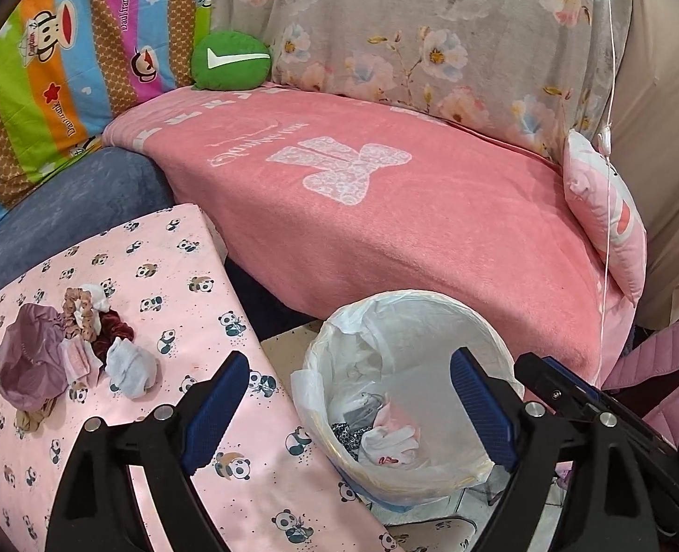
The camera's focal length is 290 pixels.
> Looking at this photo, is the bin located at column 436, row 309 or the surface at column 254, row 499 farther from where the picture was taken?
The bin located at column 436, row 309.
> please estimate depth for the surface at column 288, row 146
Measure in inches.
About 21.4 inches.
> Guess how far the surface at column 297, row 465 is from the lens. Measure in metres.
About 0.215 metres.
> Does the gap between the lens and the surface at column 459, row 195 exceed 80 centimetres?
No.
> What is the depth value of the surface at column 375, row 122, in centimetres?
About 70.1 centimetres.
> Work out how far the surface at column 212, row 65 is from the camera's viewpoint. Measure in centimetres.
About 83.7 centimetres.
